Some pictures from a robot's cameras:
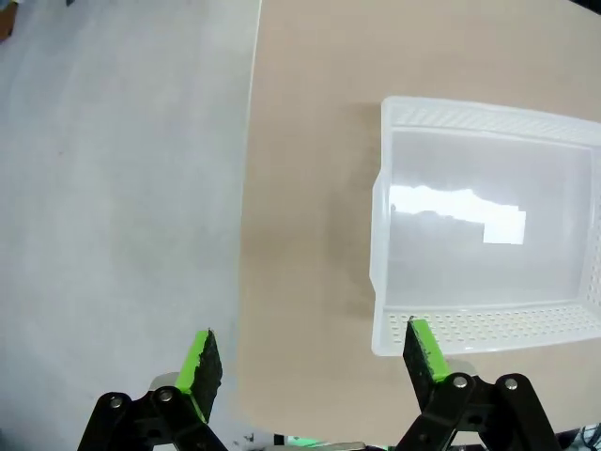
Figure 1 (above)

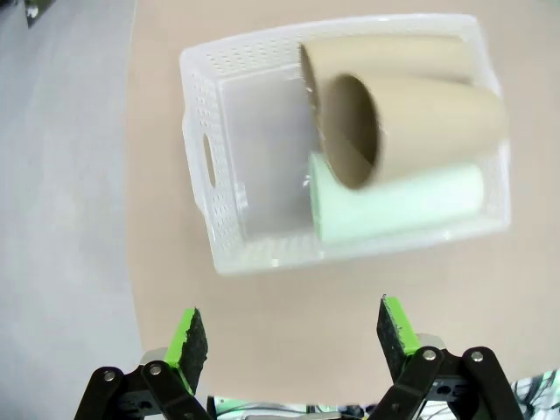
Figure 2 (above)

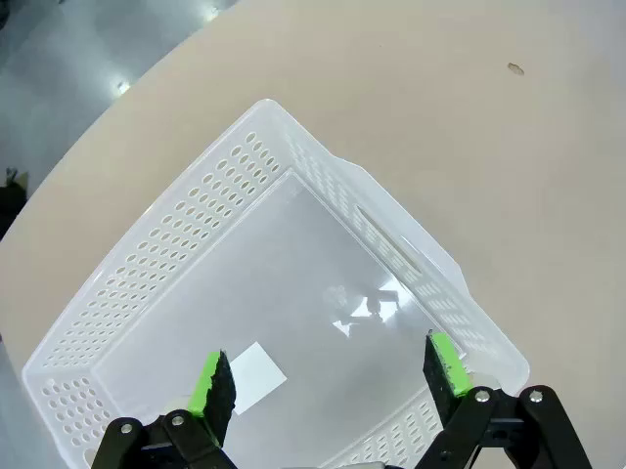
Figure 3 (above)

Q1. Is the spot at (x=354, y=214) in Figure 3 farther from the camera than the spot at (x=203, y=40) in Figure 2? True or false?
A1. False

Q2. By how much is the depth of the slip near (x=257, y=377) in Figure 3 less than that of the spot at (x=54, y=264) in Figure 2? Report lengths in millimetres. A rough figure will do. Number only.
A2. 896

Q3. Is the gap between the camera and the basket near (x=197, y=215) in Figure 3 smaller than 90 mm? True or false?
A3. False

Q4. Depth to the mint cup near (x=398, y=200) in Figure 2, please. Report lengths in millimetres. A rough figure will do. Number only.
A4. 237

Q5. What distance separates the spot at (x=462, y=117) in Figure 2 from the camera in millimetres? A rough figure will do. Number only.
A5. 190

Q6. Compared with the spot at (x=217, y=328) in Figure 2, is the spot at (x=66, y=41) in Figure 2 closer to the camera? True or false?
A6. False

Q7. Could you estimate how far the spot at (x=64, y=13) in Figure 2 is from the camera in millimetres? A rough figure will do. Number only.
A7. 1045

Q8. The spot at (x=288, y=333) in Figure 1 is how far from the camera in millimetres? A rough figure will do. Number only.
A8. 357

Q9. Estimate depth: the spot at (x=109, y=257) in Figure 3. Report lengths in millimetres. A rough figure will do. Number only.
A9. 197

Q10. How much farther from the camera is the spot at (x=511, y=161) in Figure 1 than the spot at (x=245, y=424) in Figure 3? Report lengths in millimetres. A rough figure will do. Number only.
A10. 91

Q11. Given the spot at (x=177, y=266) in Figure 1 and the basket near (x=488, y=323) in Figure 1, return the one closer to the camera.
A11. basket near (x=488, y=323) in Figure 1

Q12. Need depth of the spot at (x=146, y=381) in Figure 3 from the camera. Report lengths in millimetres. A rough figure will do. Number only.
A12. 243

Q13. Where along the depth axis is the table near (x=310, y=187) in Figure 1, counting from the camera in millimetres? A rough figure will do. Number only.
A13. 339

